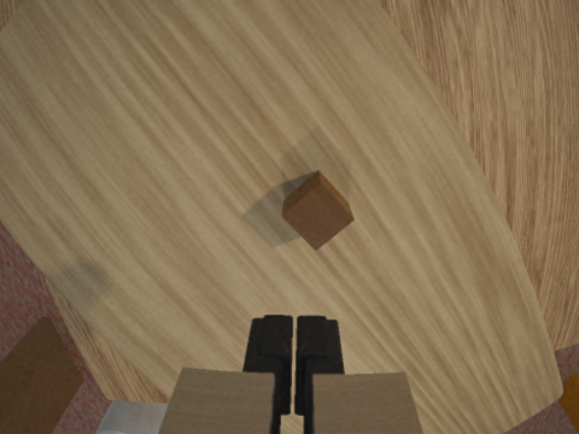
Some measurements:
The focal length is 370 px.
depth reading for the cube @ x=316, y=211 (inches): 7.6
distance from camera to the spot at x=6, y=192 (inches): 8.8
Euclidean distance the spot at x=70, y=127 to the cube @ x=316, y=211 (inches): 6.6
the spot at x=513, y=218 or the spot at x=507, y=339 nearer camera: spot at x=513, y=218
range to the spot at x=193, y=218 (inches): 8.9
distance camera to the spot at x=70, y=127 (inches): 8.2
the spot at x=290, y=240 distance from viewpoint (inches): 9.1
